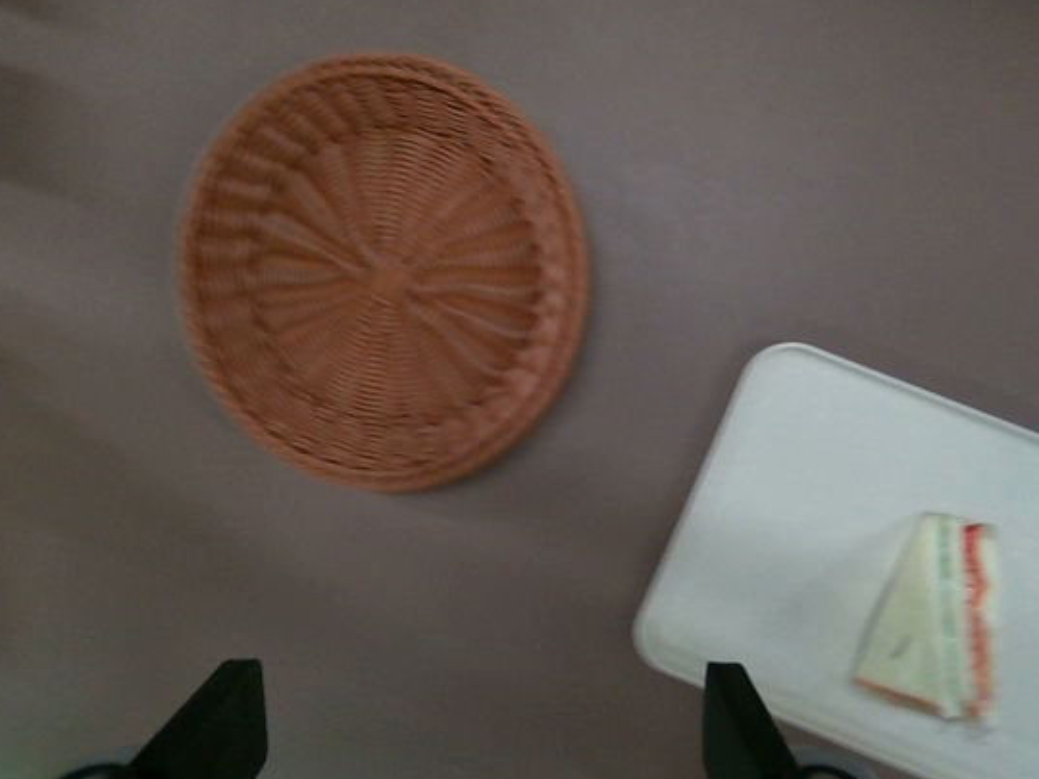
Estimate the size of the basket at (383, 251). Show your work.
Actual span: about 28.8 cm
Opposite edges: (384, 56), (384, 489)
Span in the image = 489 - 56 = 433 px
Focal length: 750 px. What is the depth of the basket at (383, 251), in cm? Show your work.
Depth = focal length * actual span / span in the image = 750 * 28.8 / 433 = 49.9 cm
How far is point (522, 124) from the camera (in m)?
0.47
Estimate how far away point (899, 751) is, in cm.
56.3
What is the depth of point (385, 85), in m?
0.49
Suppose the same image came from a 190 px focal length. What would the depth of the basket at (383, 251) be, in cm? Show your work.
Depth = focal length * actual span / span in the image = 190 * 28.8 / 433 = 12.6 cm
